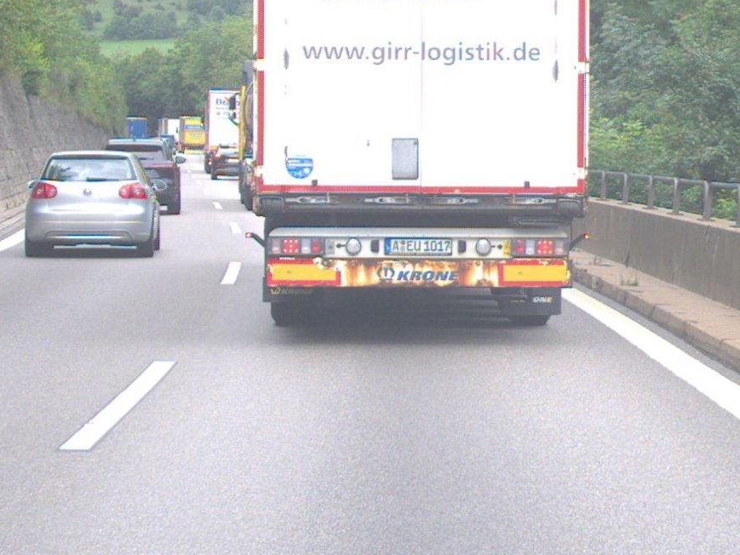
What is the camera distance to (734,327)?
23129mm

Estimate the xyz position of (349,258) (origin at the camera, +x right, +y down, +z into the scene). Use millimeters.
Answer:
(-151, -139, 21728)

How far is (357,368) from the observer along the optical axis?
21181 mm

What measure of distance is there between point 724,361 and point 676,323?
4400 millimetres

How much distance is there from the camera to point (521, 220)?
22.8 meters

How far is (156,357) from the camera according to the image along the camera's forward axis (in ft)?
70.0

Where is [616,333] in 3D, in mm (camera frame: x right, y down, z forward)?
(2082, 466, 24527)

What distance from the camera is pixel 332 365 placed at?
21.0 metres

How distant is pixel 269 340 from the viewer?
23.6 meters

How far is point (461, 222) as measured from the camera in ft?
82.9

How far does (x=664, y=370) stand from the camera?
66.6 feet

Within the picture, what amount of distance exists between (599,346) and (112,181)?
16.7 metres

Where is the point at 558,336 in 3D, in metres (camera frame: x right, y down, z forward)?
(1.55, 0.49, 24.03)

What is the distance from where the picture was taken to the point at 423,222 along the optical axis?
2532 centimetres
